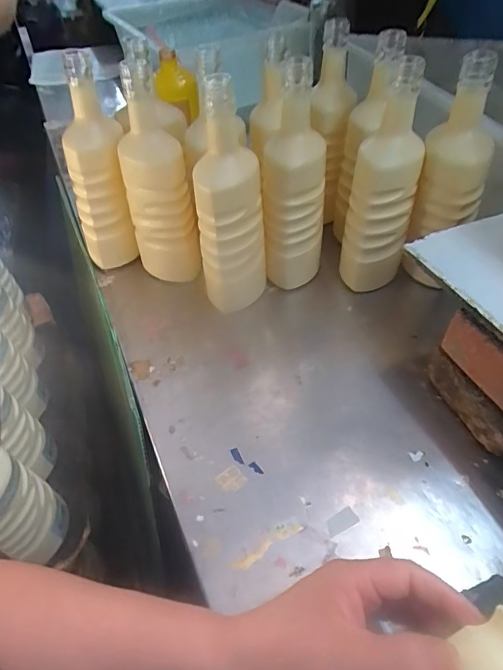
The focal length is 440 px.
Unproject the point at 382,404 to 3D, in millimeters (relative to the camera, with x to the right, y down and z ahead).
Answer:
(138, 74, 469)

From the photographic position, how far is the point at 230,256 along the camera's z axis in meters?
0.499

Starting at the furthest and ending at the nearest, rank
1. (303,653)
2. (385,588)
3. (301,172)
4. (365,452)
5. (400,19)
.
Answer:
1. (400,19)
2. (301,172)
3. (365,452)
4. (385,588)
5. (303,653)

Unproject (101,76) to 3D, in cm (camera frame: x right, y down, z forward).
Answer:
(-29.4, -50.7, 86.9)

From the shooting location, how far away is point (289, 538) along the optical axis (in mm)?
374

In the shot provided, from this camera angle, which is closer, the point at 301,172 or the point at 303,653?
the point at 303,653

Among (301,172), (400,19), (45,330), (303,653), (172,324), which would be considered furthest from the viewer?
(400,19)

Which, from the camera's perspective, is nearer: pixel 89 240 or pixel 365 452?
pixel 365 452

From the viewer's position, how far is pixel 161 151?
0.475 meters

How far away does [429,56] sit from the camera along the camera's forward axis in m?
0.706

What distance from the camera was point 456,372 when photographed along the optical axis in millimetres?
427

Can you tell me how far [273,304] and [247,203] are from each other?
0.150 meters

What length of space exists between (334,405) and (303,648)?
0.857 ft

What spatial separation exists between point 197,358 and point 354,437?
198 millimetres

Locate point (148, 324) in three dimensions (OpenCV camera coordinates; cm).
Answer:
(-13.0, -1.3, 55.8)

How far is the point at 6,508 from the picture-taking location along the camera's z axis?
494mm

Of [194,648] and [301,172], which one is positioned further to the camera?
[301,172]

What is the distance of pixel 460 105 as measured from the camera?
0.447 m

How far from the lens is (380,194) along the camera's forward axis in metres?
0.482

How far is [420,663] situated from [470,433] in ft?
0.840

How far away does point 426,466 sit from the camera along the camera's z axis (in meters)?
0.413

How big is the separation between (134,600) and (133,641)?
0.098 feet

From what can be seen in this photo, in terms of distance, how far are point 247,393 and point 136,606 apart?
0.778 feet
